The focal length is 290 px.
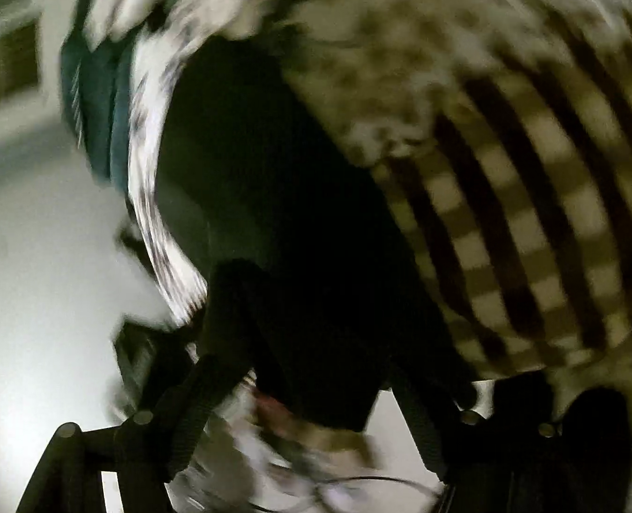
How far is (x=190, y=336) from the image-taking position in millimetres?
247

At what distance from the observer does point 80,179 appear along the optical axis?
1.85m

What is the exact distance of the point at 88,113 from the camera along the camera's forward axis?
801 millimetres

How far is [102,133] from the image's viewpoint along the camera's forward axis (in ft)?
2.98

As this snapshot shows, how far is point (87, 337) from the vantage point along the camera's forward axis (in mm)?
1473

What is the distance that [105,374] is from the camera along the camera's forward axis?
145.0cm

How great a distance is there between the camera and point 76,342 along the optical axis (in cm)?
141.0
